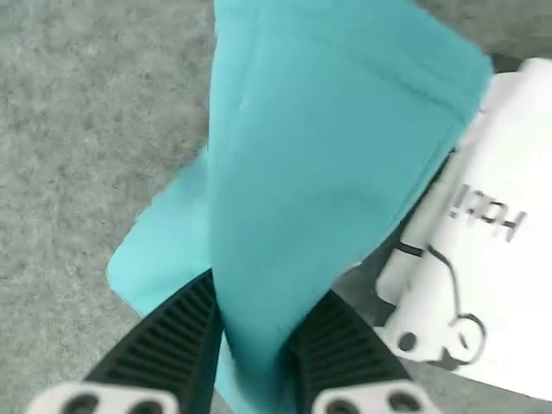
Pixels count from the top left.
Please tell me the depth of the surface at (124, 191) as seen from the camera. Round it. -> About 24cm
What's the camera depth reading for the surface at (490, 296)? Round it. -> About 21cm
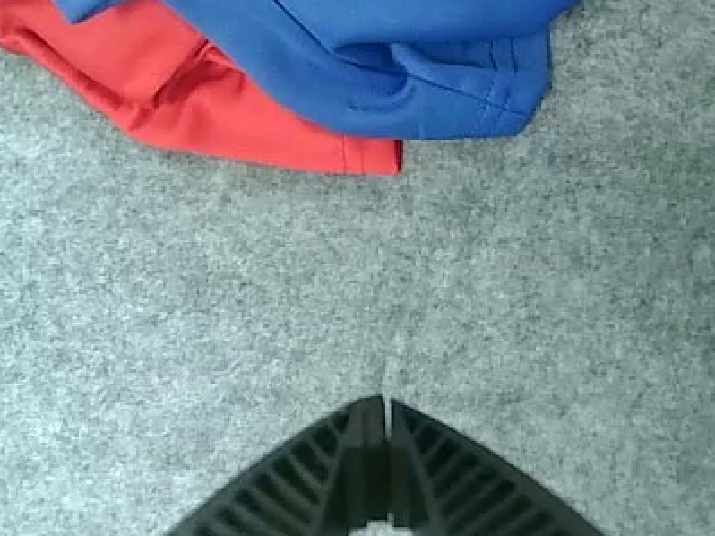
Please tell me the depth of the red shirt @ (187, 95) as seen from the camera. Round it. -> About 26cm
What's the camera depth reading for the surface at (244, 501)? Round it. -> About 11cm
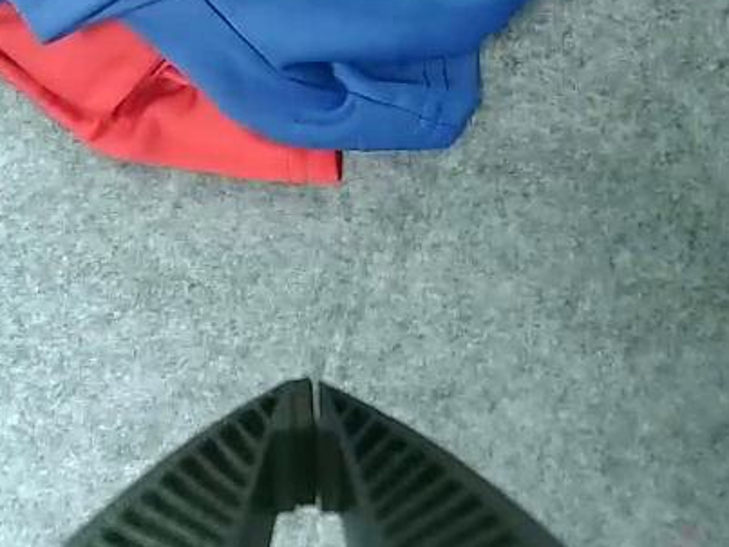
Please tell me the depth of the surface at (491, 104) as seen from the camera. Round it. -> About 28cm
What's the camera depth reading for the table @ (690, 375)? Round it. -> About 27cm
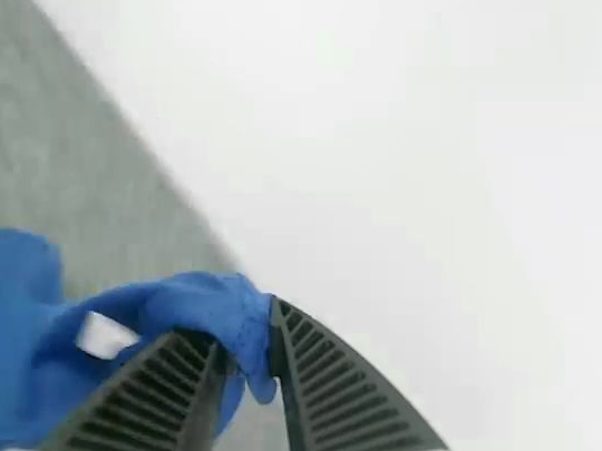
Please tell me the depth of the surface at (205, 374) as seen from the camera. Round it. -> About 10cm
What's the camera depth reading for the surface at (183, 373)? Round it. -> About 10cm
